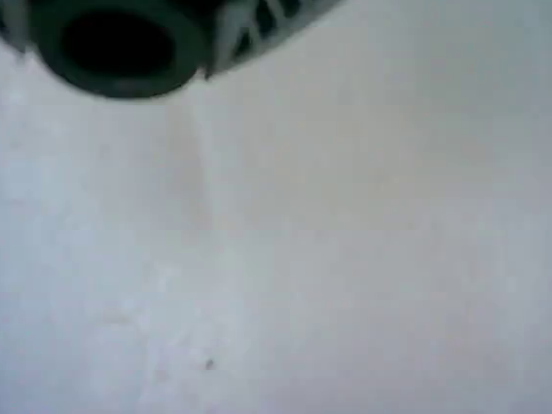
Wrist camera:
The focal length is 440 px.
<question>Along the viewing direction, how far away is the spot at pixel (309, 335)?</question>
<answer>About 0.210 m</answer>
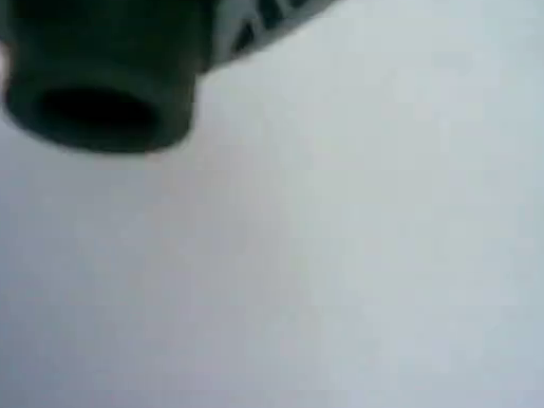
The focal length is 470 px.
<question>Along the viewing direction, how far away is the spot at pixel (111, 80)?</question>
<answer>About 0.065 m</answer>
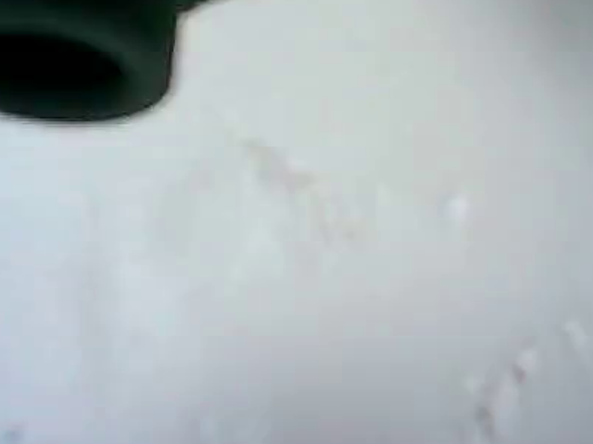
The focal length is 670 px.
<question>Along the viewing direction, how far away is the spot at pixel (446, 221)?</question>
<answer>About 0.224 m</answer>
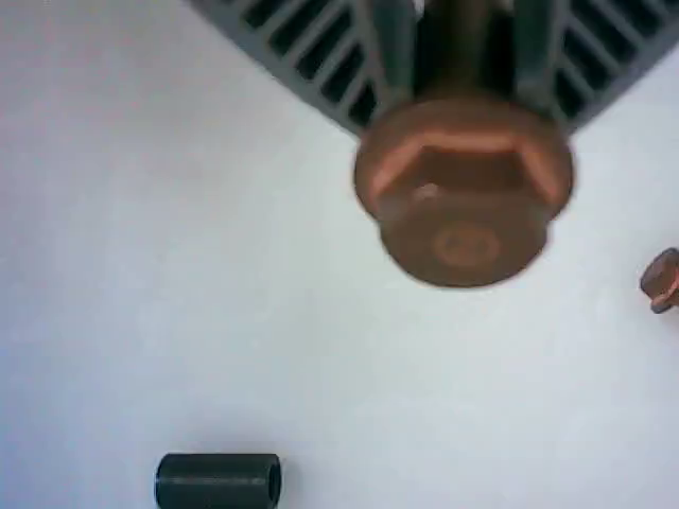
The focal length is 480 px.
<question>Along the viewing direction, how far away is the spot at pixel (476, 361)?</question>
<answer>About 0.310 m</answer>
